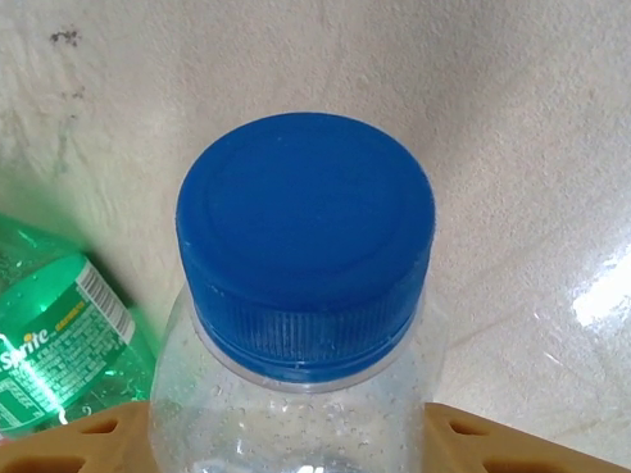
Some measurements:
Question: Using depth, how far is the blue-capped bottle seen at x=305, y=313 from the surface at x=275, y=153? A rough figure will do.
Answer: 2 cm.

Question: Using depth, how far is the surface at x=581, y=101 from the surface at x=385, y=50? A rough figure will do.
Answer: 4 cm.

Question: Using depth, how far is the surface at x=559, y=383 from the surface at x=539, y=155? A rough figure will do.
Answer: 7 cm.

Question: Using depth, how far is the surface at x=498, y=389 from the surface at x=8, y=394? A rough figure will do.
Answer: 15 cm.

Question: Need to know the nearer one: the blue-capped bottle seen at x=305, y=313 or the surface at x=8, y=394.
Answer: The blue-capped bottle seen at x=305, y=313.

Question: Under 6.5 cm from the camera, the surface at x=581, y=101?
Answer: No.

